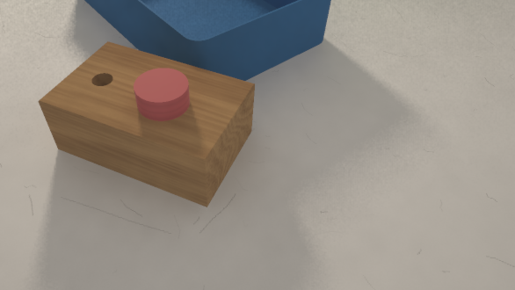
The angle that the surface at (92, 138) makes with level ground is 90 deg.
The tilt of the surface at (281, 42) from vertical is 0 deg.
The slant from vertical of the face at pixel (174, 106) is 0 deg.
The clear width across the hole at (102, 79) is 1.4 centimeters.
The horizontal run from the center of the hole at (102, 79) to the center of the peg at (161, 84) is 4.8 centimeters.
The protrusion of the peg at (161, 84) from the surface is 1.5 centimeters.
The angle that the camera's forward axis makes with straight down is 43 deg.
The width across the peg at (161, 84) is 3.2 centimeters.
